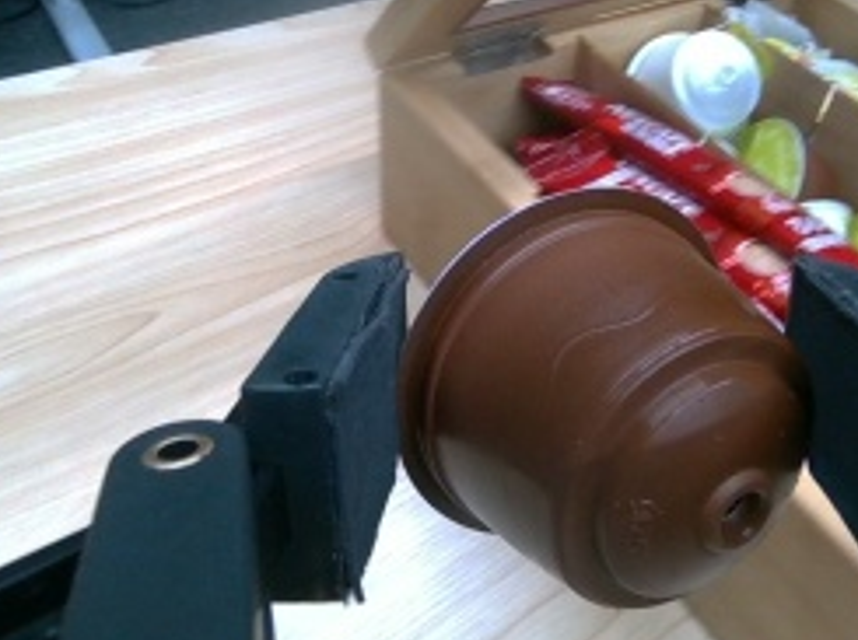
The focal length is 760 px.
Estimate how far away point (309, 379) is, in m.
0.070
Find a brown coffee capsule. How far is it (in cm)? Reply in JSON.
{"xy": [607, 389], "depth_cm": 6.9}
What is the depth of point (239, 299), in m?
0.276
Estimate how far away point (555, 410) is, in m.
0.071
